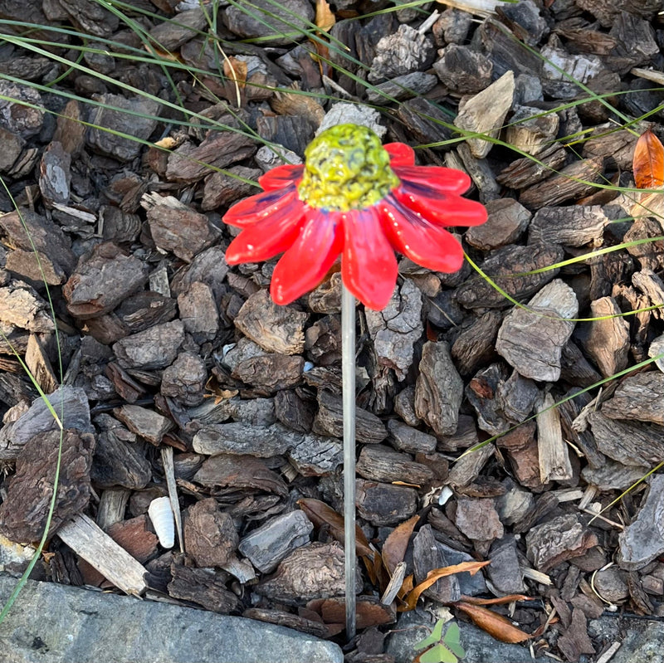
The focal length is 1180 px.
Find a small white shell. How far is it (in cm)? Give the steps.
Pixel: (163, 520)
Endpoints: (158, 497), (168, 547)
Span in the image = √((168 − 158)² + (547 − 497)²) = 51 px
Real span ≈ 2.6 cm
Distance from the camera = focal length × real span ÷ span in the image = 1180 × 2.6 ÷ 51 = 60.2 cm
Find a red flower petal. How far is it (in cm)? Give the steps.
Pixel: (368, 258)
Endpoints: (358, 210), (377, 309)
Span in the image = √((377 − 358)² + (309 − 210)²) = 101 px
Real span ≈ 3.7 cm
Distance from the camera = focal length × real span ÷ span in the image = 1180 × 3.7 ÷ 101 = 43.2 cm
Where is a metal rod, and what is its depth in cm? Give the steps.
Pixel: (349, 450)
Endpoints: (344, 285), (351, 639)
Span in the image = √((351 − 344)² + (639 − 285)²) = 354 px
Real span ≈ 14.4 cm
Distance from the camera = focal length × real span ÷ span in the image = 1180 × 14.4 ÷ 354 = 48.0 cm
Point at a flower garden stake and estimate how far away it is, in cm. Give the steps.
Pixel: (364, 236)
Endpoints: (348, 635), (360, 129)
Span in the image = √((360 − 348)² + (635 − 129)²) = 506 px
Real span ≈ 19.0 cm
Distance from the camera = focal length × real span ÷ span in the image = 1180 × 19.0 ÷ 506 = 44.3 cm
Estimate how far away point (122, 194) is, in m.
0.691
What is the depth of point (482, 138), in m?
0.647
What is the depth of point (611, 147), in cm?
65.5
